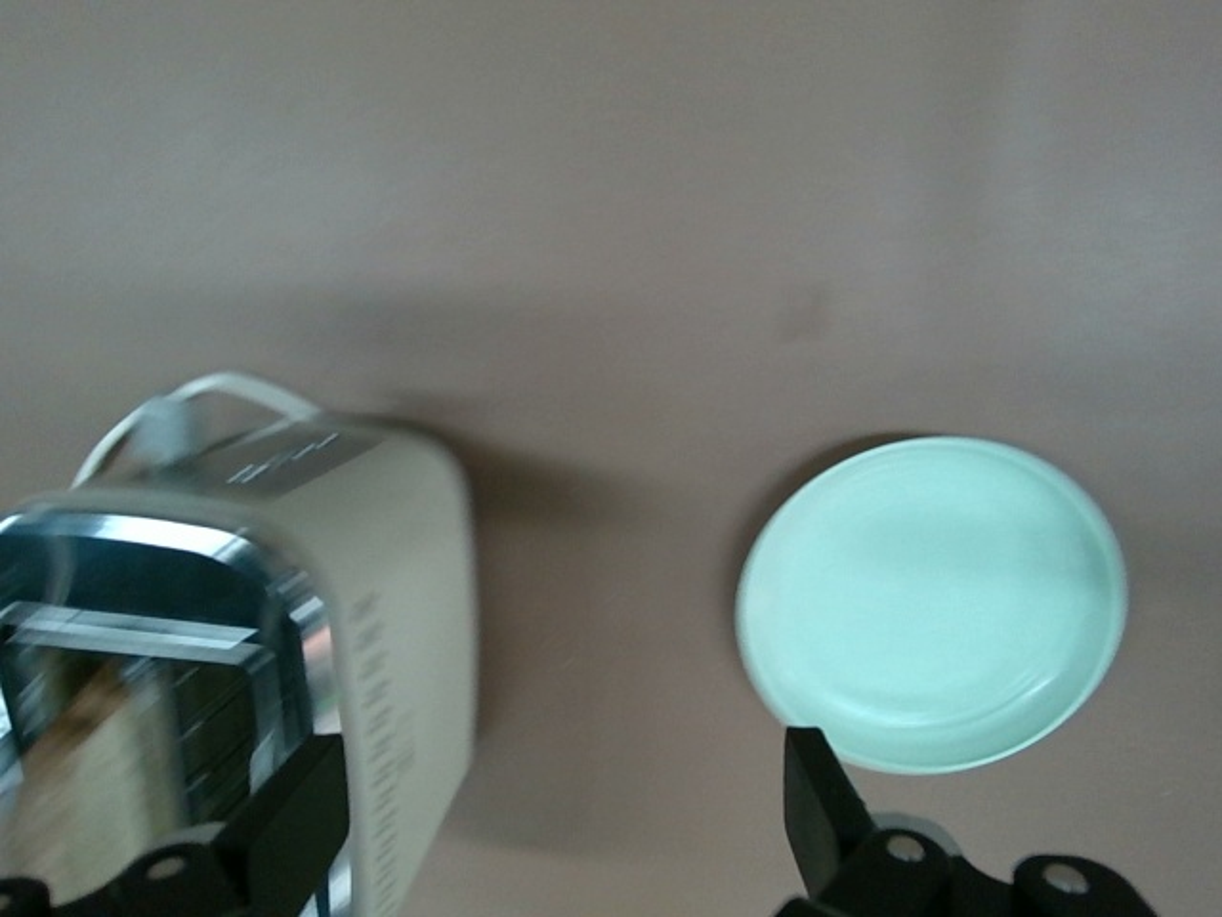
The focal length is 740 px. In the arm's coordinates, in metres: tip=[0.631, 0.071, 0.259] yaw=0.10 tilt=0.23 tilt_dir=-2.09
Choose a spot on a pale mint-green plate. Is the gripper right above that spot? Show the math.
Pale mint-green plate: pixel (932, 600)
Where the gripper would land: (662, 448)
Offset right in the image: about 0.153 m
Offset up in the image: about -0.086 m
Image right, in the arm's axes = (cos(yaw), sin(yaw)) = (cos(0.10), sin(0.10)) = (0.995, 0.100)
Image up, in the arm's axes = (-sin(yaw), cos(yaw)) = (-0.100, 0.995)
Move = offset right * image right + offset up * image up = 0.153 * (0.995, 0.100) + (-0.086) * (-0.100, 0.995) = (0.161, -0.070) m
Target = tip + move = (0.631, 0.071) + (0.161, -0.070) = (0.792, 0.001) m
Length of the move = sqrt(0.161^2 + (-0.070)^2) = 0.176 m
Lined up (within 0.02 m)? 0.176 >= 0.02, so no
